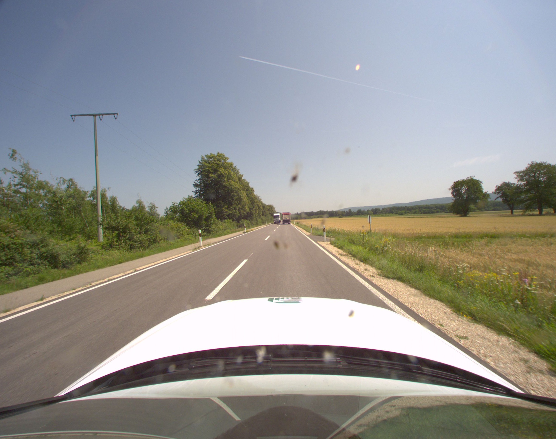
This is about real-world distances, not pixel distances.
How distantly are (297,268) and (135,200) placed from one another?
56.2 metres

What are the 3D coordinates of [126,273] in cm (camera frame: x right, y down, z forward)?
(-566, 198, 755)

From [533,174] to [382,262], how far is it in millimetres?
81132

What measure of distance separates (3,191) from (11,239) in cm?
3190

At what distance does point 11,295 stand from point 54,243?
389 cm

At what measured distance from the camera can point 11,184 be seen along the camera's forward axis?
26.3 meters

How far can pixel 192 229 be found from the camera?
2362 centimetres

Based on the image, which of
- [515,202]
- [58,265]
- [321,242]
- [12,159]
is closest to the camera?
[58,265]

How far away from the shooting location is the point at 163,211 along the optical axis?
191ft

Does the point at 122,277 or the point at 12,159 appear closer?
the point at 122,277

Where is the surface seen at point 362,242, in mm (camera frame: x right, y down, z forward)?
(4427, 1289, 11400)

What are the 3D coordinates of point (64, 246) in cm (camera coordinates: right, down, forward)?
(-953, 121, 910)

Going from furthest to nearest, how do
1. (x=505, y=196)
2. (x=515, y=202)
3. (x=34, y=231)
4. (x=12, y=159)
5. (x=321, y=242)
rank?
1. (x=505, y=196)
2. (x=515, y=202)
3. (x=12, y=159)
4. (x=321, y=242)
5. (x=34, y=231)

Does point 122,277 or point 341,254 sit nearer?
point 122,277

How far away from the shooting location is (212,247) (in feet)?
43.2

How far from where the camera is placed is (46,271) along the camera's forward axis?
7376mm

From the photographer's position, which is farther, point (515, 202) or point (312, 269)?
point (515, 202)

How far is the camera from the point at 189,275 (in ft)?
20.1

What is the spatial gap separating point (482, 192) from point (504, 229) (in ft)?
258

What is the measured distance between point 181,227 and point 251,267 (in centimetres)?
1670

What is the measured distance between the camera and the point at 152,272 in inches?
267

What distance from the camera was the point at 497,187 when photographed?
7208 cm

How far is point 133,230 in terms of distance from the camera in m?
13.5
